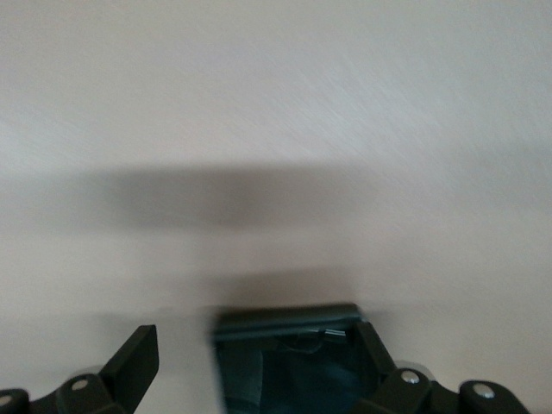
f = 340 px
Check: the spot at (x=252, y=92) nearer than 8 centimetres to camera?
Nope
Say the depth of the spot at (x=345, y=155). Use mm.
140 millimetres
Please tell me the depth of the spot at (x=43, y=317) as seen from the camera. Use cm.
15.5 centimetres
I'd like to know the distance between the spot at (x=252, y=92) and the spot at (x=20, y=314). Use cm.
14.8 centimetres
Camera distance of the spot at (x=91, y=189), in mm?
145 millimetres
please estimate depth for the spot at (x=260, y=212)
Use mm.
145 millimetres
